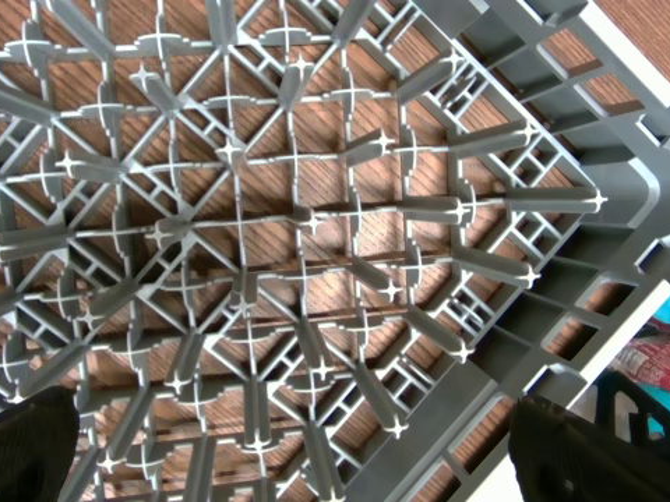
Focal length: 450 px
Report the depth value at the point at (169, 248).
A: 0.286 m
B: 0.167 m
A
Please give distance of the point at (176, 95) from the point at (169, 248).
A: 0.052 m
B: 0.334 m
C: 0.180 m
D: 0.097 m
D
From where this photo was taken, how far away is the point at (426, 207)?
A: 0.281 m
B: 0.499 m
C: 1.581 m
D: 0.889 m
A
Camera-to-point at (652, 412) range?
A: 0.195 m
B: 0.443 m
C: 0.294 m
D: 0.667 m
C
Estimate the distance between the camera and the point at (168, 108).
A: 0.087 m
B: 0.152 m
C: 0.266 m
C
